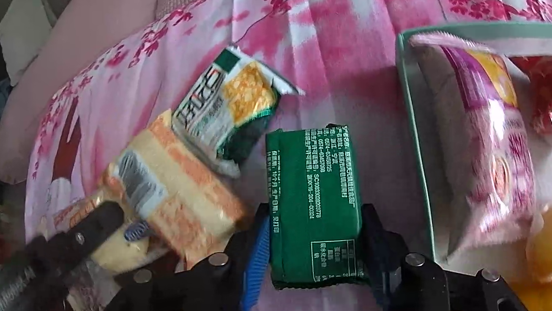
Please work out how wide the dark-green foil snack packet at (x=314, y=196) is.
Around 38 mm

